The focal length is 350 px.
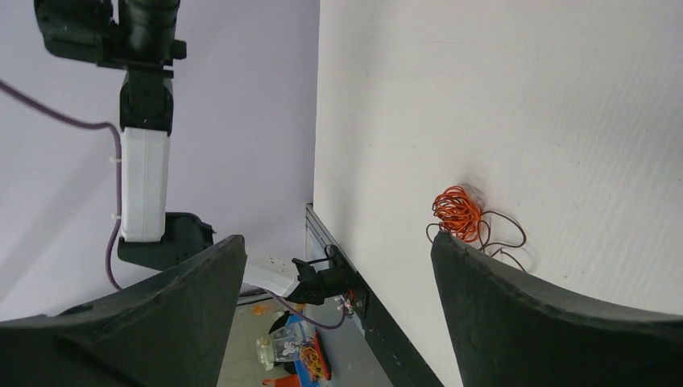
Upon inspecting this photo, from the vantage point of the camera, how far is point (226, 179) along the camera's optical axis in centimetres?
90.6

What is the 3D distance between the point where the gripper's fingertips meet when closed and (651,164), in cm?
23.7

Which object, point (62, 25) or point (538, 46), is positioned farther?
point (62, 25)

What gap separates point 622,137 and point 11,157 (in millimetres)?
1006

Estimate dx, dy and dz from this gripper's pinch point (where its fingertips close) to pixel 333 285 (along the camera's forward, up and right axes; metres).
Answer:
(0.611, -0.175, -0.018)

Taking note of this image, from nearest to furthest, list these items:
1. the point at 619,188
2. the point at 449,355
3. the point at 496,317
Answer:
the point at 496,317 → the point at 619,188 → the point at 449,355

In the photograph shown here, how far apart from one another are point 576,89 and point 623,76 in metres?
0.03

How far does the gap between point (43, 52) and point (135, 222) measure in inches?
17.73

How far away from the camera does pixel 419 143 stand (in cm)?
48.4

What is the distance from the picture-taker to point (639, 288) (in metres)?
0.25

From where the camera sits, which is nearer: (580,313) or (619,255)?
(580,313)

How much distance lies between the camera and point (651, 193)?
24.0cm

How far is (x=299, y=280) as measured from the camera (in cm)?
71.8

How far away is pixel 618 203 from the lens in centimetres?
26.0

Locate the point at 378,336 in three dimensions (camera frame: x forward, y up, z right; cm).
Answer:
(66.9, -27.0, 7.1)

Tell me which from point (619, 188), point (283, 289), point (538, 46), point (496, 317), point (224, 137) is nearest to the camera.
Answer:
point (496, 317)

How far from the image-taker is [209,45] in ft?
2.47

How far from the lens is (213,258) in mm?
111

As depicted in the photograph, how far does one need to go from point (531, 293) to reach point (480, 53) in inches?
13.74

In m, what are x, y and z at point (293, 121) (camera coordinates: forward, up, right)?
(0.896, 0.193, -0.125)

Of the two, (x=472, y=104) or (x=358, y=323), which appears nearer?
(x=472, y=104)

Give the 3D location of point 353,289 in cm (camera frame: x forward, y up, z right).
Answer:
(74.7, -19.8, 2.4)

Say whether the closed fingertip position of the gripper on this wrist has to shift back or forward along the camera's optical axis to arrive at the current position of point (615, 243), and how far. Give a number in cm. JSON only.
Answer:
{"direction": "forward", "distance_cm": 11.5}

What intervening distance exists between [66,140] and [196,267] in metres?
0.85

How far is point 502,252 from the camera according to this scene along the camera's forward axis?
1.202 ft

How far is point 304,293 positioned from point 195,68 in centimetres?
54.5

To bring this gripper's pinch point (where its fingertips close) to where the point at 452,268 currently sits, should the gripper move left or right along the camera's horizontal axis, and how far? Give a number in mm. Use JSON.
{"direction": "right", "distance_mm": 41}
